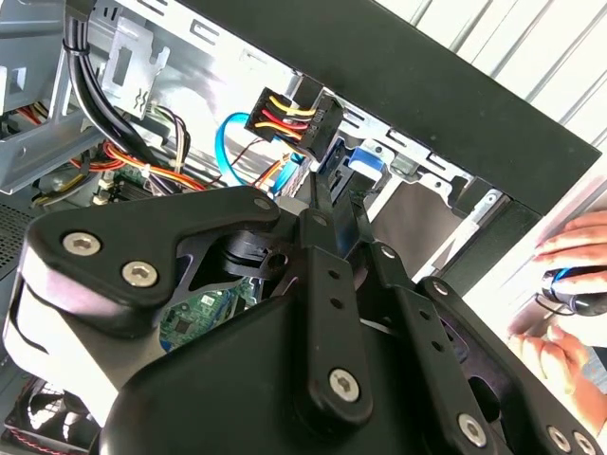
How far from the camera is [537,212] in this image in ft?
0.575

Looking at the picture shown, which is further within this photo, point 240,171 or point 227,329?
point 240,171

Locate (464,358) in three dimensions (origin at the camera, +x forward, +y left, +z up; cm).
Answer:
(10.3, -4.5, -3.7)

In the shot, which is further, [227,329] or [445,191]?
[445,191]

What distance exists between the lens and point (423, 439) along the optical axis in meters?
0.067

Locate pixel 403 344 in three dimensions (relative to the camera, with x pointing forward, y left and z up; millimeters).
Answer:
(86, -23, -27)

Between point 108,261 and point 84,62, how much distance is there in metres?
0.169

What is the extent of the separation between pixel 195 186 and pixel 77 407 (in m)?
0.253

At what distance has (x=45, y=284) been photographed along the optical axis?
0.066m

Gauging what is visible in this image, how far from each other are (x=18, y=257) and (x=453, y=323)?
13.22 inches

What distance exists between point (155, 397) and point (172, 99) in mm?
321

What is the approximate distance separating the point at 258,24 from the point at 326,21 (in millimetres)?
26

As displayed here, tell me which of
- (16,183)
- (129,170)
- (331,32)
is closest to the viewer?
(331,32)

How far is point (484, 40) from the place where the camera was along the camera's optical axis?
0.299 metres

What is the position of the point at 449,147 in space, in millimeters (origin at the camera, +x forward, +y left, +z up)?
(163, -64, 34)

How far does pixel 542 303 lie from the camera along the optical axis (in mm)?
410

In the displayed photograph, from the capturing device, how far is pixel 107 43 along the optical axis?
29.5 cm

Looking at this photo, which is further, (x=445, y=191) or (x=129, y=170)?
(x=129, y=170)

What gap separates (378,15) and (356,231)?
8.2 cm

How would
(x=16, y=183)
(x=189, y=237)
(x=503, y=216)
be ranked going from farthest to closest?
(x=16, y=183) → (x=503, y=216) → (x=189, y=237)

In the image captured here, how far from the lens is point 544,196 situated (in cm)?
17.1

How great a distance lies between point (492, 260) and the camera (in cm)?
18.9

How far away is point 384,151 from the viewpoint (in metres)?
0.181
